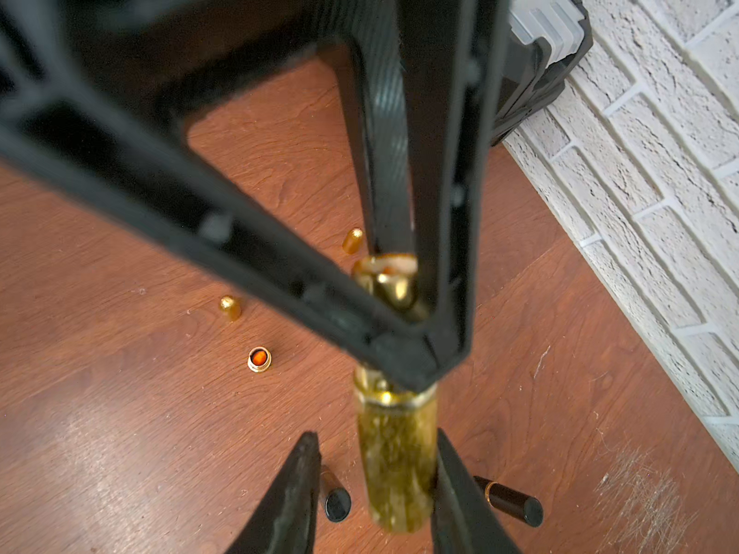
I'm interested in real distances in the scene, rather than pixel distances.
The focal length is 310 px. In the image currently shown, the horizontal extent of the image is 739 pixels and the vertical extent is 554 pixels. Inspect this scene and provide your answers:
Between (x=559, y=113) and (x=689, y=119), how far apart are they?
0.149 metres

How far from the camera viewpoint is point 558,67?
340 millimetres

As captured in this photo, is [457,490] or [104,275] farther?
[104,275]

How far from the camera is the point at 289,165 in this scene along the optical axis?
38.3 cm

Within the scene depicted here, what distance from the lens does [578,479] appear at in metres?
0.366

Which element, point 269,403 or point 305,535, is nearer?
point 305,535

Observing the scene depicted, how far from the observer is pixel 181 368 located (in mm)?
291

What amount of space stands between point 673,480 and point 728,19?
0.499m

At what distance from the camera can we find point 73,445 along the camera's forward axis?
0.255m

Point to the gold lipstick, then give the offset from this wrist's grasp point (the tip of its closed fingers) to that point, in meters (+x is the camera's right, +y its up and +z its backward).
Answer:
(397, 469), offset (0.004, 0.007, 0.023)

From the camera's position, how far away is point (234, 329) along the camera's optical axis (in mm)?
312

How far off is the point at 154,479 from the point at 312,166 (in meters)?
0.331

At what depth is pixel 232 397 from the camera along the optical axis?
0.965 feet

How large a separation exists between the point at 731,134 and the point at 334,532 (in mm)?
561

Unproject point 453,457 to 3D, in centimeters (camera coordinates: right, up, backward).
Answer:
(2.1, -4.3, -7.9)

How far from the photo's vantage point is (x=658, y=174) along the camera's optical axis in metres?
0.394

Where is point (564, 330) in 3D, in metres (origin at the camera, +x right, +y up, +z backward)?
(0.270, -0.069, -0.426)

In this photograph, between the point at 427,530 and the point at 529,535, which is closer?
the point at 427,530
